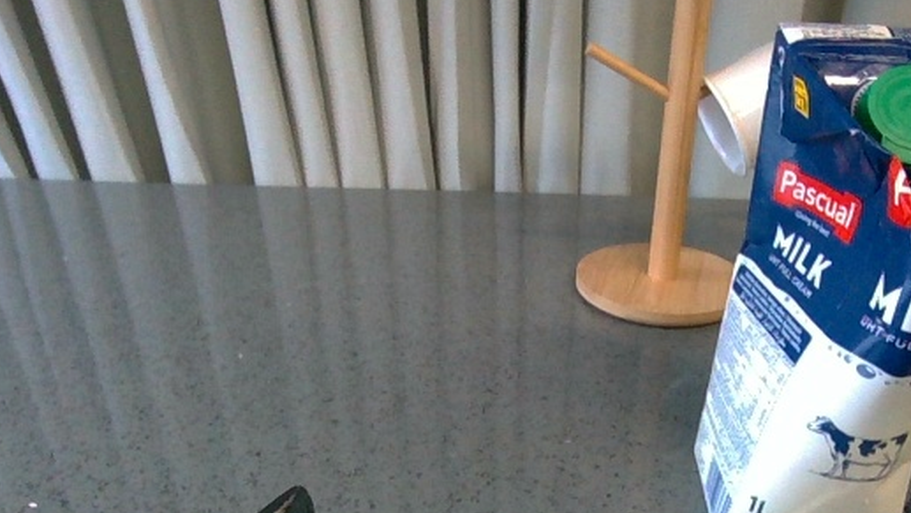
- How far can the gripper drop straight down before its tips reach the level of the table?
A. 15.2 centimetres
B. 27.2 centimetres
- A. 15.2 centimetres
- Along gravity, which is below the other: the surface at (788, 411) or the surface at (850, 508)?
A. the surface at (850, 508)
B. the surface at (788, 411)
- A. the surface at (850, 508)
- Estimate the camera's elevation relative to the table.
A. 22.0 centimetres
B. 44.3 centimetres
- A. 22.0 centimetres
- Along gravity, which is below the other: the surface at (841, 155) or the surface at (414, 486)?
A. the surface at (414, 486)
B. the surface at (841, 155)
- A. the surface at (414, 486)
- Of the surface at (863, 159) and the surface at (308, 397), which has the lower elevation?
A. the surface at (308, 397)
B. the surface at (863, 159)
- A. the surface at (308, 397)
